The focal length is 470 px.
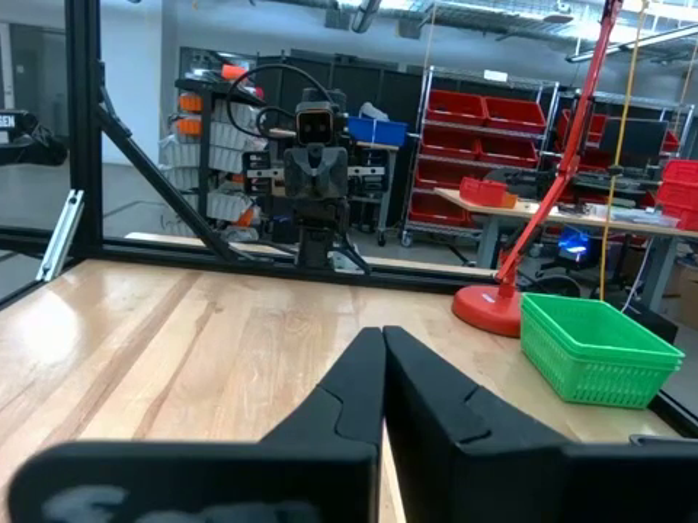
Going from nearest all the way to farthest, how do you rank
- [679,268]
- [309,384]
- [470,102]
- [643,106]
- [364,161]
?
[309,384] → [364,161] → [679,268] → [470,102] → [643,106]

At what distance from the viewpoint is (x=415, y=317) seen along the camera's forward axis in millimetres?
657

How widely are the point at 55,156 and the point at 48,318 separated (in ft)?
1.800

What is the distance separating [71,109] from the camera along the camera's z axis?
0.646m

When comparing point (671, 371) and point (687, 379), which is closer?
point (671, 371)

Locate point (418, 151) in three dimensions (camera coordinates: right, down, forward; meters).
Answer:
(0.506, -0.810, 3.508)

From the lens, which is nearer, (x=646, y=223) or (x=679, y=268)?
(x=646, y=223)

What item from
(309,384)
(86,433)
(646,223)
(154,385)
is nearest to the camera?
(86,433)

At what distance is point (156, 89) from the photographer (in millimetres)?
4057

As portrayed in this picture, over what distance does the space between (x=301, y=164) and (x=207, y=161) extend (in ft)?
6.430

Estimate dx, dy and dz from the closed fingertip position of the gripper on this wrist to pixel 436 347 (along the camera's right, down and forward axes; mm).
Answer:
(99, 85, 463)

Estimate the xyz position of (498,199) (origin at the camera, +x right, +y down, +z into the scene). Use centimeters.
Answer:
(70.9, -29.4, 227.4)

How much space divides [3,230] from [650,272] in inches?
123.49

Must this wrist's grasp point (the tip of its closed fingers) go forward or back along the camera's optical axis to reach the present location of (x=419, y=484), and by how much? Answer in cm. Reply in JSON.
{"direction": "back", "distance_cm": 3.5}

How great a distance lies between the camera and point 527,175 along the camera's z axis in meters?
2.784

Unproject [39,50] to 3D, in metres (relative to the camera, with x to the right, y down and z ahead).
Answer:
(-2.693, -1.843, 3.987)

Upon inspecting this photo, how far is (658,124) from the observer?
2.926 meters

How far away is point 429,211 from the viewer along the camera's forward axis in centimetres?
362.4

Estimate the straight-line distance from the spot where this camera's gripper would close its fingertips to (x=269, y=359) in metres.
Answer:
0.400

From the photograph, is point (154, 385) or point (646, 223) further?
point (646, 223)

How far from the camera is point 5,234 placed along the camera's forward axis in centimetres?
71.0

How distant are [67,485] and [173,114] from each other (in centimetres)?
264.5

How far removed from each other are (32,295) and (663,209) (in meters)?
2.715

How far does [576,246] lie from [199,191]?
2.505m

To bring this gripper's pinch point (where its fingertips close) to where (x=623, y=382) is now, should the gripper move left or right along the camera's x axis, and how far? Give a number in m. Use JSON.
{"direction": "right", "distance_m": 0.265}

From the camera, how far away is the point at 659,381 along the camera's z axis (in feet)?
1.546

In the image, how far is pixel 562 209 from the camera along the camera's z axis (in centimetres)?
241.0
